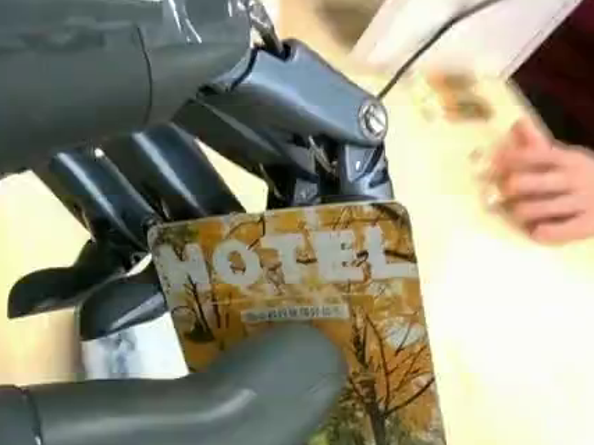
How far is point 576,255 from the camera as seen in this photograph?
1.705ft

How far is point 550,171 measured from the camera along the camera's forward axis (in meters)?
0.475

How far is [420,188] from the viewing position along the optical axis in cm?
47.4

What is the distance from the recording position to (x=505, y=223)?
1.633ft

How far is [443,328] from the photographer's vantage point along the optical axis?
384 millimetres

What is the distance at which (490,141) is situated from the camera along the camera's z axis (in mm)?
580

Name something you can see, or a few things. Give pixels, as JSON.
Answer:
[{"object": "hotel card", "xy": [386, 376]}]
